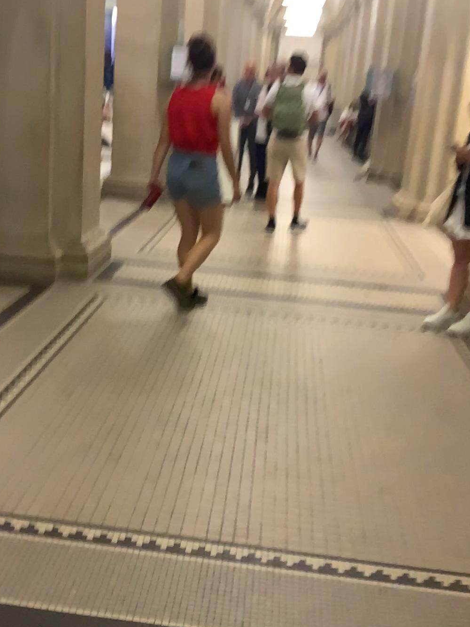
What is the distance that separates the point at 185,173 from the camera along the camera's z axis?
4549 mm

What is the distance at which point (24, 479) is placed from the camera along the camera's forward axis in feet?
8.97

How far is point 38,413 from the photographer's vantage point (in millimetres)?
3276

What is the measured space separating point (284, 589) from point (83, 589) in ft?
1.95

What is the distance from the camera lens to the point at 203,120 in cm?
448

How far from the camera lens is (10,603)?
83.6 inches

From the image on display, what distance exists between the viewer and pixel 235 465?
9.83ft

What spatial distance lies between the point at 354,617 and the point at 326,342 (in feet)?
7.91

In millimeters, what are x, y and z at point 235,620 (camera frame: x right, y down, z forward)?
(-1, 869, 2183)

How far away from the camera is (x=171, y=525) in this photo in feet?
8.41

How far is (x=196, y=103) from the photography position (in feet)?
14.6

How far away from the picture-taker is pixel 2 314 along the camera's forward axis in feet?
14.6

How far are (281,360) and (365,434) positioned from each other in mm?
927

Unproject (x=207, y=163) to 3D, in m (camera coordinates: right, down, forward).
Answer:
(-0.17, -0.92, 4.56)

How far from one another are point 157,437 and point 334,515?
0.83 meters

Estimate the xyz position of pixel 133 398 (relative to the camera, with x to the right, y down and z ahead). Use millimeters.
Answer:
(-476, 398, 3523)
